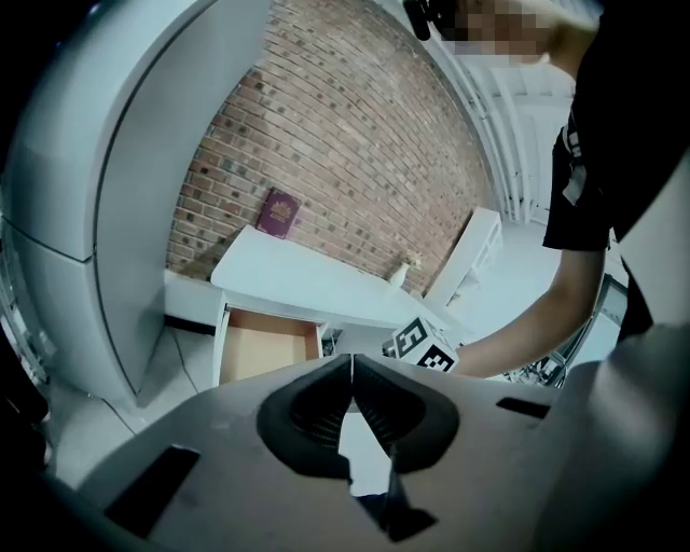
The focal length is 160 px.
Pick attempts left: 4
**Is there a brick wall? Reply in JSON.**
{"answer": "yes"}

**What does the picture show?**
A wide-angle view past a gripper shows a person reaching near a white counter with an open drawer, with bricks and a tall grey cabinet behind.

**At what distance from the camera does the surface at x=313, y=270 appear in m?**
The surface at x=313, y=270 sits about 0.656 m away.

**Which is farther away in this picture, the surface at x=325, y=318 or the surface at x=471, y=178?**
The surface at x=471, y=178 lies farther out.

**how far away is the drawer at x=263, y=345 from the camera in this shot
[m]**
Somewhere near 0.469 m.

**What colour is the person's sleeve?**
The person's sleeve is black.

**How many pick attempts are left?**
There are 4 pick attempts left.

